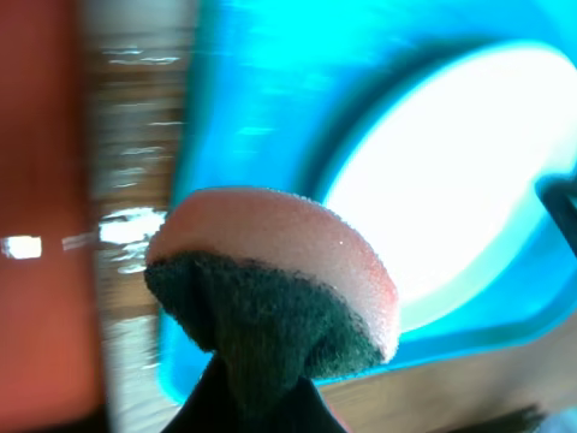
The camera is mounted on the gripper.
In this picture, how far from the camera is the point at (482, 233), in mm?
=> Approximately 295mm
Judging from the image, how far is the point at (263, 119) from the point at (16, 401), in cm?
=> Approximately 20.0cm
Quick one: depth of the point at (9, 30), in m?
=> Approximately 0.117m
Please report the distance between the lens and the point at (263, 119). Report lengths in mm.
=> Approximately 173mm
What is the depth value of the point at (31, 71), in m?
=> Approximately 0.126m
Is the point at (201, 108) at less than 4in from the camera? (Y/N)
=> N
